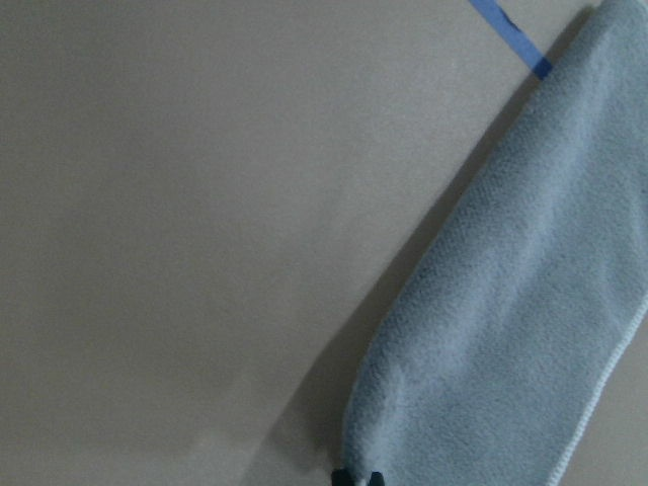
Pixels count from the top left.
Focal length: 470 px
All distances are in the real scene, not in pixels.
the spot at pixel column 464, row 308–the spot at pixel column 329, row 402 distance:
66 mm.
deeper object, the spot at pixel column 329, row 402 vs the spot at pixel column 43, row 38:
The spot at pixel column 329, row 402.
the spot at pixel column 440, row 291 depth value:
188 mm.
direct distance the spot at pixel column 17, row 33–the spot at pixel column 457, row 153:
159 mm.
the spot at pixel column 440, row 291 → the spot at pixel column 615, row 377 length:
117 mm.
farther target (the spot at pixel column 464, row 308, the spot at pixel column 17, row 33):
The spot at pixel column 464, row 308.
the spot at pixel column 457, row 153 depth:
196 mm.
